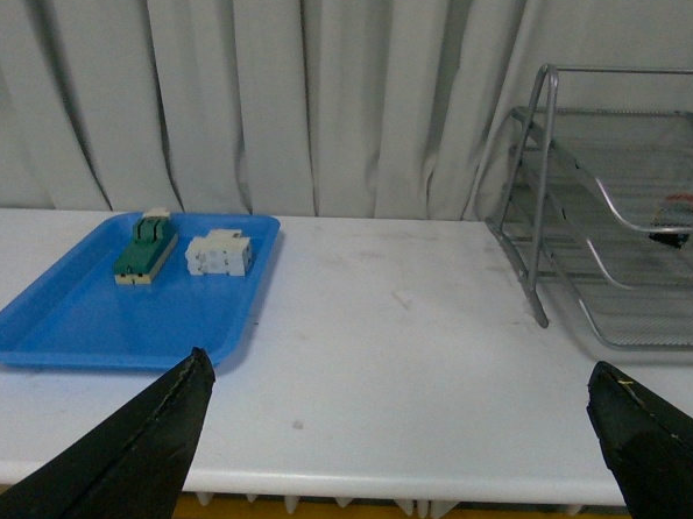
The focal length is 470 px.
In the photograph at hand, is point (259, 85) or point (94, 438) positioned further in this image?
point (259, 85)

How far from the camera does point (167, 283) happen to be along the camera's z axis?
0.597 meters

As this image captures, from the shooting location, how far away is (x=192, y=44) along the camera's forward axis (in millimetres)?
608

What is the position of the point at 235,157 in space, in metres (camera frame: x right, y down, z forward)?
(-0.167, -0.154, 0.705)

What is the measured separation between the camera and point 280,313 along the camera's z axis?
547 mm

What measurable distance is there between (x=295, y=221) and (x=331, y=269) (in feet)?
0.522

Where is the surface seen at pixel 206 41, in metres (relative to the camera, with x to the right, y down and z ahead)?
(-0.181, -0.283, 0.601)

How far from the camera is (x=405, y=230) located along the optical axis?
2.410 ft

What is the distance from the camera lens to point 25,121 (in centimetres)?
66.1

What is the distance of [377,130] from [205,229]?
29.7 centimetres

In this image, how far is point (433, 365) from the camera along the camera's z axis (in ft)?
1.557

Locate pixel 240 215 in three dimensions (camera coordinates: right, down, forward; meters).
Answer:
(-0.162, -0.067, 0.713)

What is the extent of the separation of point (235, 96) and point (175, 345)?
35.7 centimetres

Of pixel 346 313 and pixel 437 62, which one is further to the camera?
pixel 437 62

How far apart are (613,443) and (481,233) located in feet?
2.174

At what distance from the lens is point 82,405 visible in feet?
1.399

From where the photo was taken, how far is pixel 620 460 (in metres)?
0.087

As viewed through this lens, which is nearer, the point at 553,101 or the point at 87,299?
the point at 553,101

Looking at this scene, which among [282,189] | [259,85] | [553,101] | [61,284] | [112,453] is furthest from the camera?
[282,189]

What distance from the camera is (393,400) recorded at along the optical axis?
43.4 centimetres

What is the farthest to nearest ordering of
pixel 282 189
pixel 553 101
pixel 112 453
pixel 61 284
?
1. pixel 282 189
2. pixel 61 284
3. pixel 553 101
4. pixel 112 453

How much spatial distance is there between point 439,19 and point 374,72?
0.346 ft

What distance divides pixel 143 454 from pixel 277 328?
1.489 ft
